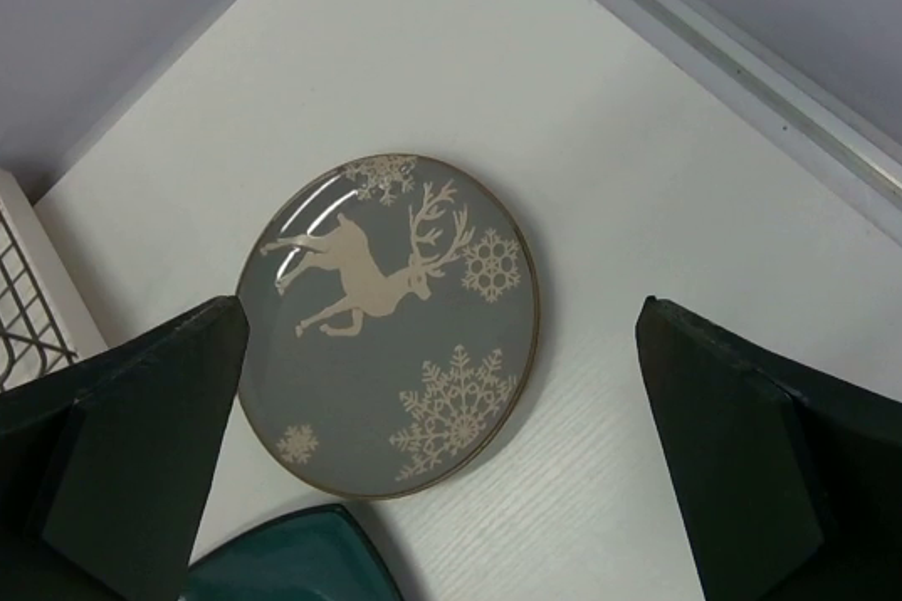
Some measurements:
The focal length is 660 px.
the grey plate near (387,291) side relative to gripper (left/right)	left
measured fingertip distance to the dark teal plate near (304,569)	295 mm
